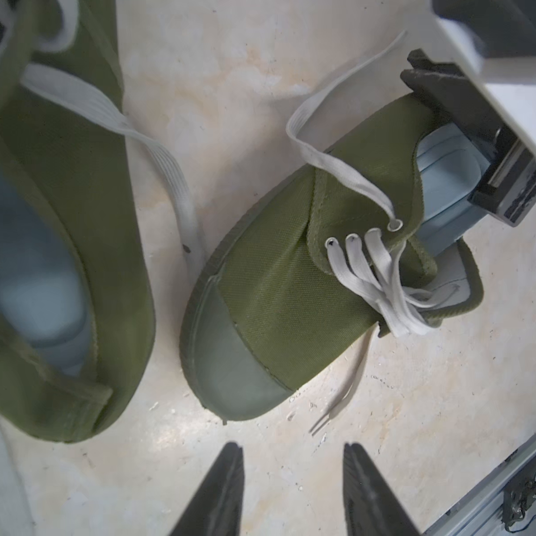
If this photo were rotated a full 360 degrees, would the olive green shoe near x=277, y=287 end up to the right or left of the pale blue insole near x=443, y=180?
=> Left
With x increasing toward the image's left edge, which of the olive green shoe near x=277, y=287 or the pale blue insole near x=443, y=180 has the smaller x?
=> The pale blue insole
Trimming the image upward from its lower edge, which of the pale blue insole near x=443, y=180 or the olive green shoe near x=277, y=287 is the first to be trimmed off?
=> The olive green shoe
